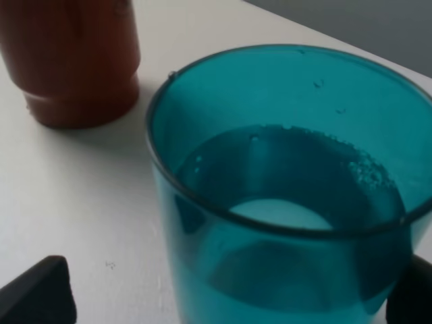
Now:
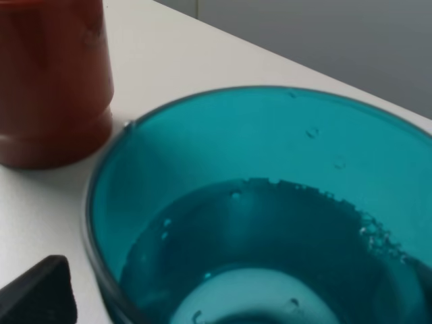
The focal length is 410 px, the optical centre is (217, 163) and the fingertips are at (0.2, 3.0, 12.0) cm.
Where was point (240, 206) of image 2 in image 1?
[258, 148]
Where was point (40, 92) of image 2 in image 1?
[76, 58]
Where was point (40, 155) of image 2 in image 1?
[78, 116]
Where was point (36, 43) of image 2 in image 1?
[73, 13]
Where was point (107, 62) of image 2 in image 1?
[134, 30]
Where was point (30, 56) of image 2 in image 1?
[68, 24]
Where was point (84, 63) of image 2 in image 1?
[115, 31]
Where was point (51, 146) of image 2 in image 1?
[86, 107]
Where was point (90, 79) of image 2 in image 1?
[120, 46]
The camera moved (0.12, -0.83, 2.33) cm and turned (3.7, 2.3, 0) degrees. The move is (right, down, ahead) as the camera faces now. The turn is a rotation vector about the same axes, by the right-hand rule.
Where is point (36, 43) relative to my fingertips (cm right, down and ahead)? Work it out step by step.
Match in image 1: (73, 13)
Lens distortion: small
Corrected for the turn = (73, 13) rotated by (-3.7, -2.3, 0) degrees = (58, 40)
Disparity in x = 58 - 36 = 22 px
Pixels from centre = 58 - 217 = -159 px
Depth = (focal length * move right - pixels from centre * move ahead) / disparity = (410 * 0.12 - (-159) * 2.33) / 22 = (49.2 - (-370.47)) / 22 = 419.67 / 22 = 19.1 cm
Right of the camera = (x - centre x) * depth / focal length = (36 - 217) * 19.1 / 410 = -8.4 cm
Down from the camera = (y - centre y) * depth / focal length = (43 - 163) * 19.1 / 410 = -5.6 cm
Offset = (right, down, depth) - fingertips = (-8.4, -5.6, 19.1) - (0.2, 3.0, 12.0) = (-8.6, -8.6, 7.1) cm
Between the fingers? no
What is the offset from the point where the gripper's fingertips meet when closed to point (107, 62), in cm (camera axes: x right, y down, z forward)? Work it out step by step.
Match in image 1: (134, 30)
Lens distortion: small, but the shift is too small to rely on once the turn is undone
Depth ~ 23.2 cm
Right of the camera = (x - centre x) * depth / focal length = (107 - 217) * 23.2 / 410 = -6.2 cm
Down from the camera = (y - centre y) * depth / focal length = (62 - 163) * 23.2 / 410 = -5.7 cm
Offset = (right, down, depth) - fingertips = (-6.2, -5.7, 23.2) - (0.2, 3.0, 12.0) = (-6.4, -8.7, 11.2) cm
Between the fingers? no
